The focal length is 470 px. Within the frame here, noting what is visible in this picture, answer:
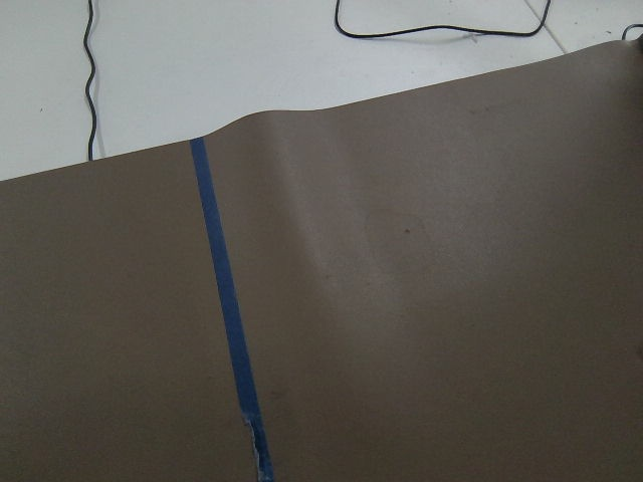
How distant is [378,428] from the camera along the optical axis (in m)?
0.251

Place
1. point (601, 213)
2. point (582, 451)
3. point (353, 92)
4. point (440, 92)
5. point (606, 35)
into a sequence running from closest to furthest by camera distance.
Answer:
point (582, 451)
point (601, 213)
point (440, 92)
point (353, 92)
point (606, 35)

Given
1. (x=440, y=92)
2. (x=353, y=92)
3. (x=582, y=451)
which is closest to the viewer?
(x=582, y=451)

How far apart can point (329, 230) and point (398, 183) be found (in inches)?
2.40

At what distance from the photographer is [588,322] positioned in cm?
27.6

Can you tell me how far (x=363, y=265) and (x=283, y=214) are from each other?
0.211 ft

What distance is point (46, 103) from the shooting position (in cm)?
50.6

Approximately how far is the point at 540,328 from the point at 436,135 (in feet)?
0.503

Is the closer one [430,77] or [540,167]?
[540,167]

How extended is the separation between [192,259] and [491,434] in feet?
0.665

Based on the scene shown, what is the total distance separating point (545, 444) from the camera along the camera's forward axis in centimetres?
24.5

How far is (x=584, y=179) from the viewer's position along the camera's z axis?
1.060 feet

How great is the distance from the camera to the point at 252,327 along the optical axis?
10.93 inches

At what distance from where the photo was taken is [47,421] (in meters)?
0.255

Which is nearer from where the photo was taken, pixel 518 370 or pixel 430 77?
pixel 518 370

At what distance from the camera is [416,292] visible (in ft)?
0.939

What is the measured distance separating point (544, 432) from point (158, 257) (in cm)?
24.7

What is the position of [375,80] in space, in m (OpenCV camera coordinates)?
(0.058, -0.179, 0.514)

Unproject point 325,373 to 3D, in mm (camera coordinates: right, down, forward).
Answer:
(2, 73, 265)

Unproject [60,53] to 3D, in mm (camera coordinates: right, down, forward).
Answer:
(-305, -222, 544)

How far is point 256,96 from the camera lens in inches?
19.91

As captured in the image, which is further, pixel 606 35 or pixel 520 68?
pixel 606 35

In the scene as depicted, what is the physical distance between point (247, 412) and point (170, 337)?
0.211 ft
